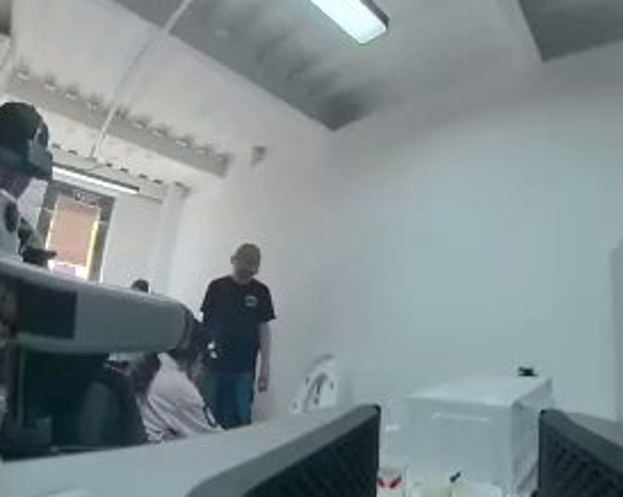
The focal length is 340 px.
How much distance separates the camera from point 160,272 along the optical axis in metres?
4.787

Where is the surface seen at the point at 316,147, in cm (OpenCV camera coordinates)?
(1.2, -82.5, 286.5)

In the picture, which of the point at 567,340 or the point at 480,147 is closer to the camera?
the point at 567,340

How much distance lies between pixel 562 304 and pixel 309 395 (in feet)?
5.072

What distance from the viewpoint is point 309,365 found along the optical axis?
2.300m

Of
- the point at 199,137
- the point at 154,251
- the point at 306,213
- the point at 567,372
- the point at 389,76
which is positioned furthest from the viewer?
the point at 154,251

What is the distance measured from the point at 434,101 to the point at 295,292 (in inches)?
64.28

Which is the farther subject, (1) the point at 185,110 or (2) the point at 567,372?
(1) the point at 185,110

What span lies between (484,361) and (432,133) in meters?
1.360

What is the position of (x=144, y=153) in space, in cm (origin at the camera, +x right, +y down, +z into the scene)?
(-198.4, -106.1, 416.7)

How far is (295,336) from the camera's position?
2491 mm

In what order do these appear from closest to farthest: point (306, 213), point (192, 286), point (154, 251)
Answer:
point (306, 213), point (192, 286), point (154, 251)

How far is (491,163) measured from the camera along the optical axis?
62.32 inches

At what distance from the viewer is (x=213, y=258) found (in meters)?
3.826

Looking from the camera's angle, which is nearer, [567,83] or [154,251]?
[567,83]

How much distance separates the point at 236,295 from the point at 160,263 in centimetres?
284.9

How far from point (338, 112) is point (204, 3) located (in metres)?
1.263

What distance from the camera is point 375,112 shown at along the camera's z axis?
7.878ft

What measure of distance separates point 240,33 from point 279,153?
1285mm

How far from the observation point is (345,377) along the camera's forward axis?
2.047 meters

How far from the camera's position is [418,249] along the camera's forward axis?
5.997 feet

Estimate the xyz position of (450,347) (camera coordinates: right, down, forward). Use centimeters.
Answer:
(64.7, 49.5, 155.1)

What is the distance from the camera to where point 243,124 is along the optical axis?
10.662 ft
